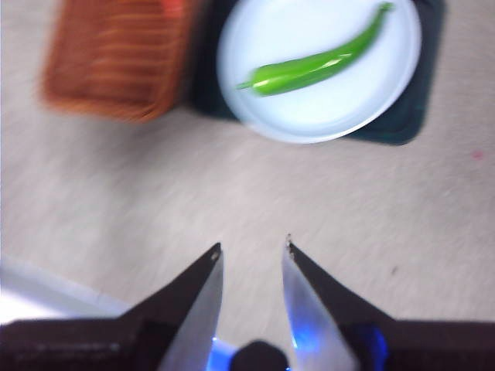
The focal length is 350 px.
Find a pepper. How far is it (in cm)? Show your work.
Position in the image: (291, 75)
Endpoints: (256, 92), (380, 27)
Span in the image = sqrt((380 - 256)^2 + (92 - 27)^2) = 140 px
True span ≈ 14.5 cm
Depth = focal length * true span / span in the image = 350 * 14.5 / 140 = 36.2 cm
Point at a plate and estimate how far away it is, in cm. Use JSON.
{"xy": [264, 32], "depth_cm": 41.5}
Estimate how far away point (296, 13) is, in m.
0.41
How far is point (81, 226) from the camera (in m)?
0.47
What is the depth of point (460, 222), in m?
0.32
